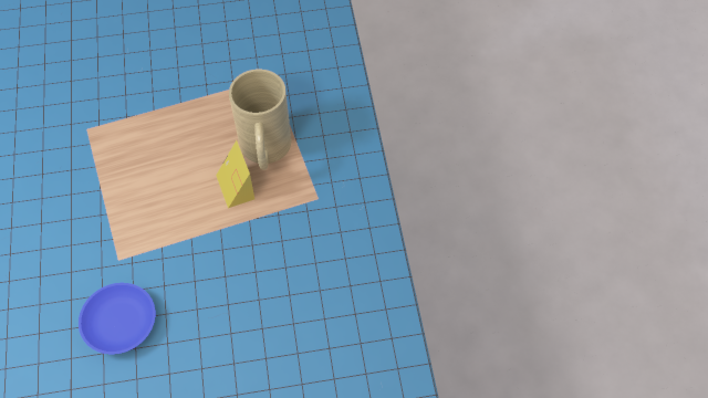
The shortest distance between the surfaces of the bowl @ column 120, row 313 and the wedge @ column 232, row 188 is 146 mm.
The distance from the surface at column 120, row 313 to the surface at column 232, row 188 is 199 mm.
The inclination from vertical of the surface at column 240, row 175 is 29 deg.
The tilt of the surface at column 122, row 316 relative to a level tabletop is 0 deg.
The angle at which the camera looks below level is 60 deg.
